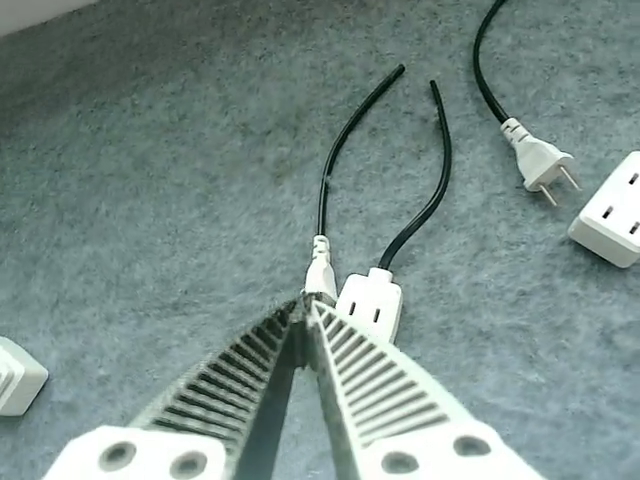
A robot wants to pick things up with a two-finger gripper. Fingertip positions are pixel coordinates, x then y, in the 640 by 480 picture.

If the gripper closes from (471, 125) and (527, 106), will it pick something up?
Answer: Yes

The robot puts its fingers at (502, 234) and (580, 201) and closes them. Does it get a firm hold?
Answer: No

